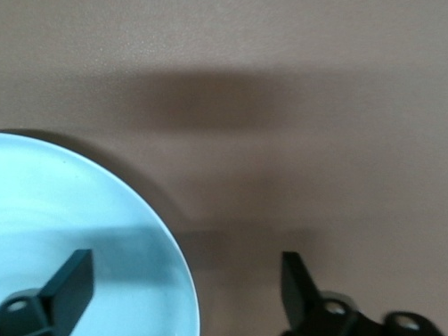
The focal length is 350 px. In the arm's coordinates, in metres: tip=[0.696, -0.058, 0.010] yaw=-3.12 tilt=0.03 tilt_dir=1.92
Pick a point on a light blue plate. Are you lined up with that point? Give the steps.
Light blue plate: pixel (16, 201)
Going straight down, the gripper lands at: (191, 249)
Gap right in the image ≈ -0.084 m
Gap up in the image ≈ 0.029 m
Image right, in the arm's axes = (cos(yaw), sin(yaw)) = (cos(-3.12), sin(-3.12)) = (-1.000, -0.022)
Image up, in the arm's axes = (-sin(yaw), cos(yaw)) = (0.022, -1.000)
Move = gap right · image right + gap up · image up = -0.084 · (-1.000, -0.022) + 0.029 · (0.022, -1.000) = (0.085, -0.027) m
Target = tip + move = (0.696, -0.058) + (0.085, -0.027) = (0.781, -0.085) m
Length of the move = √(0.085² + (-0.027)²) = 0.089 m
Lined up (within 0.02 m)? 0.089 ≥ 0.02, so no
